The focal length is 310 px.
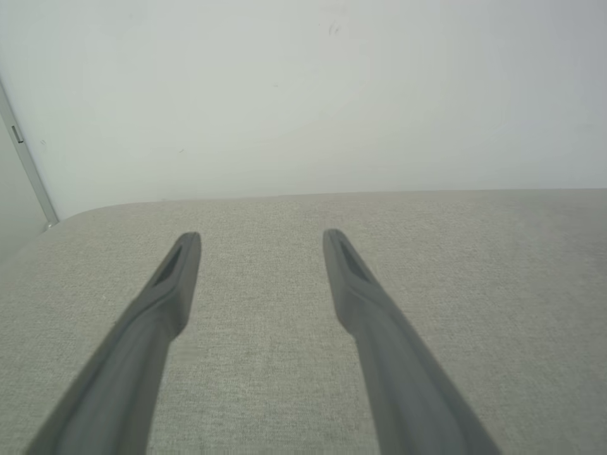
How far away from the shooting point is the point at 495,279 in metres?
0.315

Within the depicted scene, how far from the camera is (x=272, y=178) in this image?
69.5 cm

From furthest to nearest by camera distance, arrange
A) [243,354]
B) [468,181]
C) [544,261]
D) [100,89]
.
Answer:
[468,181] > [100,89] > [544,261] > [243,354]

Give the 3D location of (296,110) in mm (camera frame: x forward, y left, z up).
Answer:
(623, 13, 239)

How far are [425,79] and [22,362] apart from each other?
0.718m

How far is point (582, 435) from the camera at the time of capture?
20.0 centimetres

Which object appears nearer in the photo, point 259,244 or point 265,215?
point 259,244

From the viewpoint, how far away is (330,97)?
61.4cm

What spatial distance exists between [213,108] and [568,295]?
61.7 centimetres

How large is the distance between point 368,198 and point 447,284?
0.683ft

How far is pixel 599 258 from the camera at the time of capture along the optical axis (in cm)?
34.5

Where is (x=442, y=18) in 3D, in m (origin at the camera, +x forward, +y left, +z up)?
(0.552, -0.251, 0.377)

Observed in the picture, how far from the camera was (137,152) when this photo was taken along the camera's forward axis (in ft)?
2.149

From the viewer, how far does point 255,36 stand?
0.554 m

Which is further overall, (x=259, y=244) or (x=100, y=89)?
(x=100, y=89)

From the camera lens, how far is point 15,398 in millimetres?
206

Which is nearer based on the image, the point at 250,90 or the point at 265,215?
the point at 265,215

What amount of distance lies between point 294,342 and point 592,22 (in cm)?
77.8

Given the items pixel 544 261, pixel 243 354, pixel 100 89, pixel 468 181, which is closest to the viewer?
pixel 243 354

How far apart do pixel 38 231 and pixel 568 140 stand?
3.963 ft

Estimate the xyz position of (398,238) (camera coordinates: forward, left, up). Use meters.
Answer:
(0.381, -0.113, -0.013)

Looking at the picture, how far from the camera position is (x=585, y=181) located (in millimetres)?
722

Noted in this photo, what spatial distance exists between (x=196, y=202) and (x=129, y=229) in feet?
0.381
